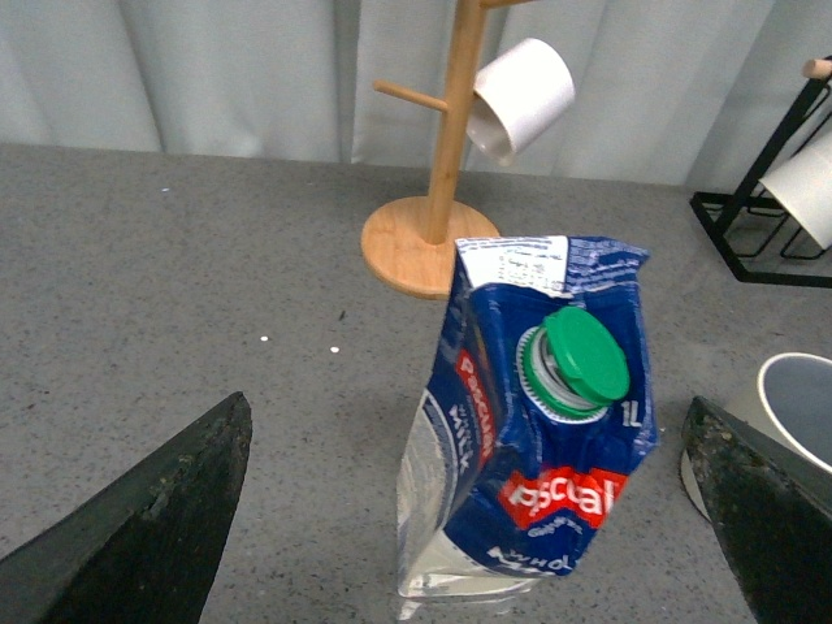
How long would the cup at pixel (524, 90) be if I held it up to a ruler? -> 91 mm
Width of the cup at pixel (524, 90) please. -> 63 mm
